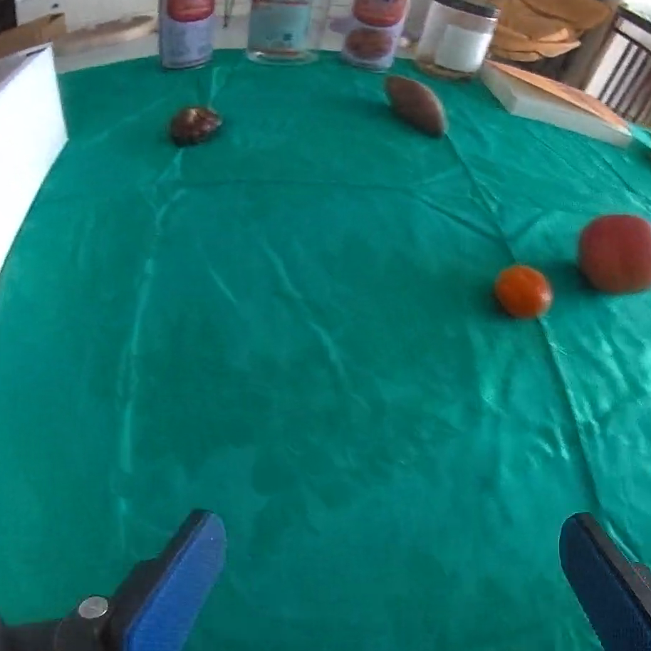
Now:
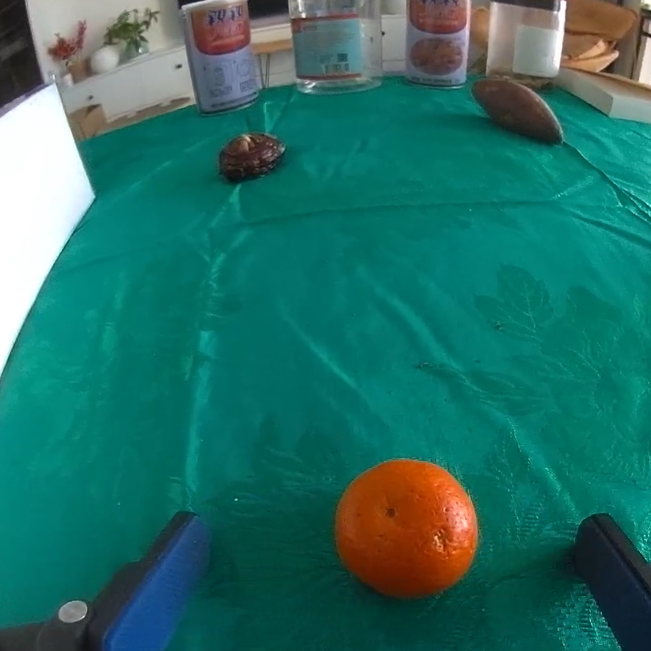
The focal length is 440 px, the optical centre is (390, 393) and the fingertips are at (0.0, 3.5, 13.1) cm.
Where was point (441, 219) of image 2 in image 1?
[318, 194]
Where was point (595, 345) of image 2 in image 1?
[397, 294]
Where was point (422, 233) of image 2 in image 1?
[301, 204]
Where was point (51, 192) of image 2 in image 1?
[37, 140]
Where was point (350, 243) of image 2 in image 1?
[251, 207]
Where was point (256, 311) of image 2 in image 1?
[182, 249]
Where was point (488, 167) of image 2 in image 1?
[368, 153]
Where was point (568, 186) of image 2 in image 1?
[429, 176]
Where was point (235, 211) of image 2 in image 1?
[176, 171]
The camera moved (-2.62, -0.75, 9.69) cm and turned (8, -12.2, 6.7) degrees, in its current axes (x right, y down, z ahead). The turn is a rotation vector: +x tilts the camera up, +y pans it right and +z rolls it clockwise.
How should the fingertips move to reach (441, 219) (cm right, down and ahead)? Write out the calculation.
Match in image 1: (318, 194)
Lens distortion: too large to triangulate
Depth ≈ 20.2 cm
Right of the camera ≈ 2.5 cm
Down from the camera ≈ -8.5 cm
From the fingertips = (right, down, depth) − fingertips = (2.5, -8.5, 20.2) − (0.0, 3.5, 13.1) = (2.5, -12.0, 7.1) cm
Between the fingers? no
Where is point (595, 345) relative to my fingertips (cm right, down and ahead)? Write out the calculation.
Match in image 1: (397, 294)
Lens distortion: too large to triangulate
Depth ≈ 15.3 cm
Right of the camera ≈ 7.8 cm
Down from the camera ≈ -1.8 cm
From the fingertips = (right, down, depth) − fingertips = (7.8, -1.8, 15.3) − (0.0, 3.5, 13.1) = (7.8, -5.3, 2.2) cm
Between the fingers? no
